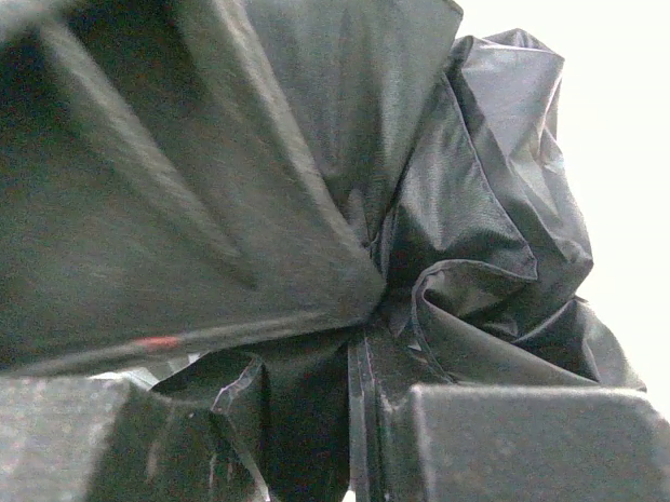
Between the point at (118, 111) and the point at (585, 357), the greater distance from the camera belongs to the point at (585, 357).
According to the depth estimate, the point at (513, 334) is 12 cm from the camera.
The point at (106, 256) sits 7 cm from the camera.
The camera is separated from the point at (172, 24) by 7 cm.
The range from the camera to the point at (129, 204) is 7 cm.
